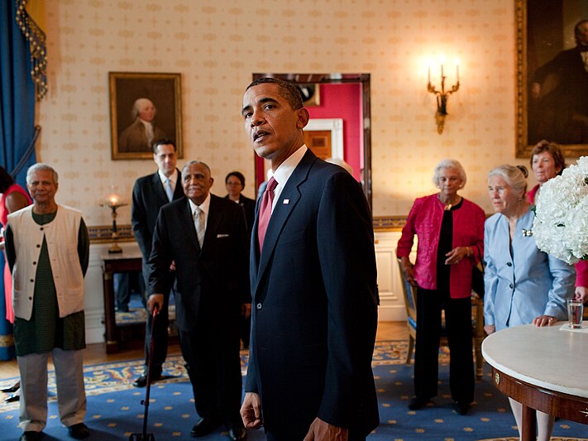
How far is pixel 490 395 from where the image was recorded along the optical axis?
170 inches

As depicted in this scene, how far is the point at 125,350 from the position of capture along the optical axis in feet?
18.7

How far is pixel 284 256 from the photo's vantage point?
5.71 ft

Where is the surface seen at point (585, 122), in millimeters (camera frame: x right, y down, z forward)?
(3255, -1097, 6664)

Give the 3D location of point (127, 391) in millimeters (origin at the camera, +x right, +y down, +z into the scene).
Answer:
(-1254, 1292, 4494)

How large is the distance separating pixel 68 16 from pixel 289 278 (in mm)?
5263

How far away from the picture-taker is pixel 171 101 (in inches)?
244

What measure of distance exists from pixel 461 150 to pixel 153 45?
3.55 meters

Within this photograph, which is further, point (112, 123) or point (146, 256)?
point (112, 123)

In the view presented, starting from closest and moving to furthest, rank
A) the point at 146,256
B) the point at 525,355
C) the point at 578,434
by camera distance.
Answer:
the point at 525,355 → the point at 578,434 → the point at 146,256

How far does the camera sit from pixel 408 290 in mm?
4801

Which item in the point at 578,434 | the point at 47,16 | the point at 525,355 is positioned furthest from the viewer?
the point at 47,16

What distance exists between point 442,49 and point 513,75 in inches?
34.1

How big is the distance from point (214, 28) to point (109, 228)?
7.76 ft

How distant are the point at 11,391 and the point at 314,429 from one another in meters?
3.72

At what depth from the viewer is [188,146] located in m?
6.30

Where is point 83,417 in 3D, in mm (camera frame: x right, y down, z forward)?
(-1313, 1225, 3707)

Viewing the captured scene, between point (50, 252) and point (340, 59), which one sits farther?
point (340, 59)

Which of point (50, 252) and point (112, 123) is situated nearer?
point (50, 252)

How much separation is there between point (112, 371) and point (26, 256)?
71.0 inches

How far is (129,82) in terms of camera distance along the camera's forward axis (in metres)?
6.10

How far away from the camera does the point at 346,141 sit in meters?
9.09

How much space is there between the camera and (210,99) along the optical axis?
632cm
